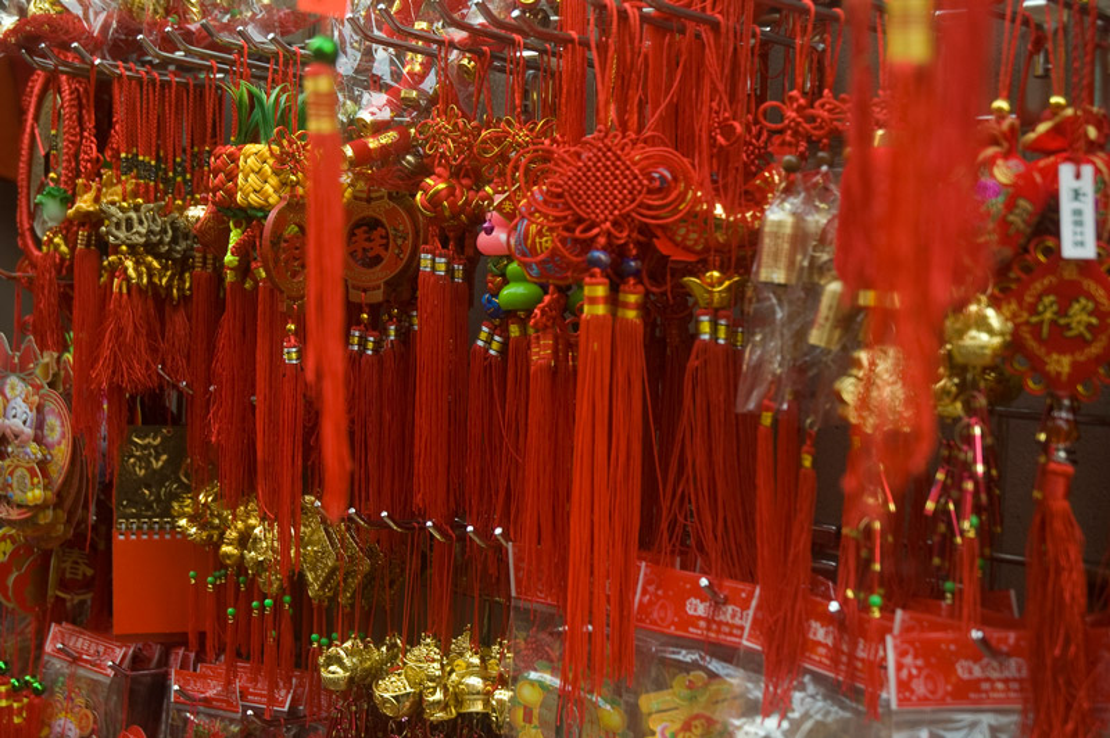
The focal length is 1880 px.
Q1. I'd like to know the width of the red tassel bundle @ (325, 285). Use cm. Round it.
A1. About 2 centimetres across.

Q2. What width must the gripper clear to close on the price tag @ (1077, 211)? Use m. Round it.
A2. Somewhere near 0.02 metres.

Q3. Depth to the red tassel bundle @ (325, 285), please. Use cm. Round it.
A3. It's 107 centimetres away.

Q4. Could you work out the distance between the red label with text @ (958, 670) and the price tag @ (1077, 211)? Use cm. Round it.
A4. roughly 27 centimetres

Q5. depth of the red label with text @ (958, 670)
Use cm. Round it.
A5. It's about 109 centimetres away.

